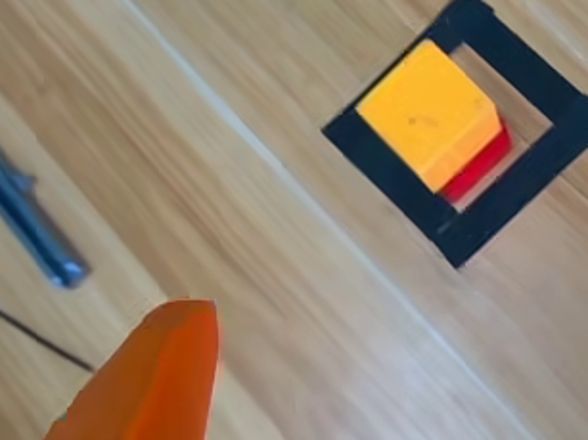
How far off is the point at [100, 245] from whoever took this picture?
About 42.7 centimeters.

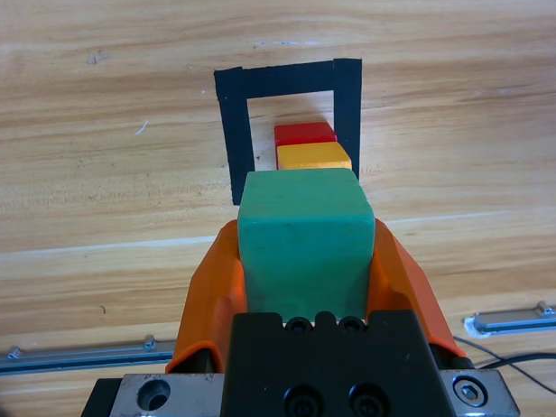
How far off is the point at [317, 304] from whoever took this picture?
About 11.6 centimeters.

